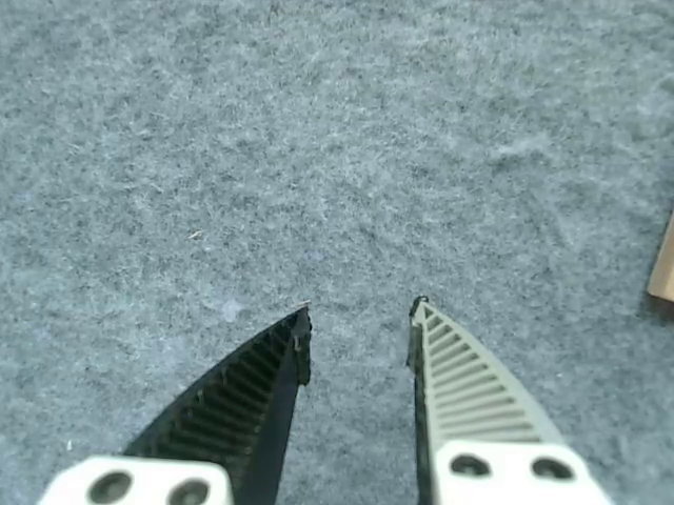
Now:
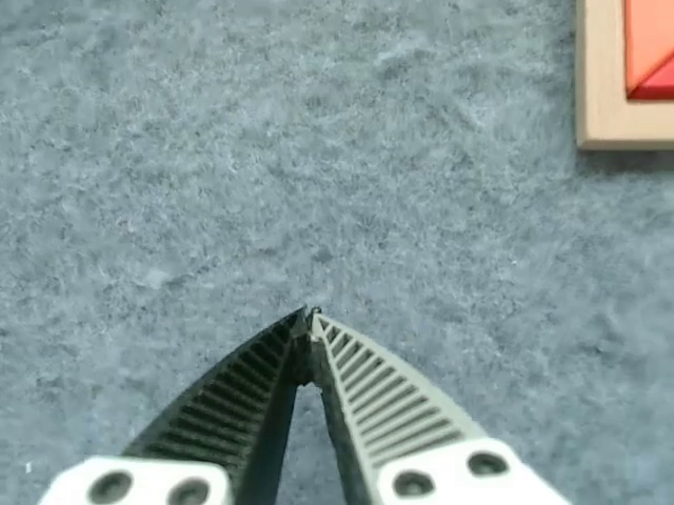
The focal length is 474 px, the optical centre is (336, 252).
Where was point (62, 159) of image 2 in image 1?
[139, 149]
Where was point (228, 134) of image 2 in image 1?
[325, 177]
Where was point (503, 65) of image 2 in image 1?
[609, 192]
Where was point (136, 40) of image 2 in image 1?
[244, 38]
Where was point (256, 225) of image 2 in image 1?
[335, 279]
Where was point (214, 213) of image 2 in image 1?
[295, 255]
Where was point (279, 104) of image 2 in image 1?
[385, 162]
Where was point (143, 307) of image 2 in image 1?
[208, 328]
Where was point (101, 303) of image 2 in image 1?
[163, 311]
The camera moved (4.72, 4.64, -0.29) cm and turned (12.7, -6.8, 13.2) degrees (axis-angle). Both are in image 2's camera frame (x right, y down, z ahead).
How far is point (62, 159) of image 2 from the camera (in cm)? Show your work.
In image 1: (139, 149)
Lens distortion: small
With the camera's turn undone = (139, 149) rotated by (-12.7, 6.8, -13.2) degrees = (199, 295)
Disparity in x = 199 − 62 = 137 px
Pixels from centre = 199 − 336 = -137 px
Depth = (focal length × move right − pixels from centre × move ahead) ÷ disparity = (474 × 4.72 − (-137) × (-0.29)) ÷ 137 = (2237.28 − 39.73) ÷ 137 = 2197.55 ÷ 137 = 16.0 cm
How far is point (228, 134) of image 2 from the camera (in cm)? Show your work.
In image 1: (325, 177)
Lens distortion: small
With the camera's turn undone = (325, 177) rotated by (-12.7, 6.8, -13.2) degrees = (376, 280)
Disparity in x = 376 − 228 = 148 px
Pixels from centre = 376 − 336 = 40 px
Depth = (focal length × move right − pixels from centre × move ahead) ÷ disparity = (474 × 4.72 − 40 × (-0.29)) ÷ 148 = (2237.28 − (-11.6)) ÷ 148 = 2248.88 ÷ 148 = 15.2 cm
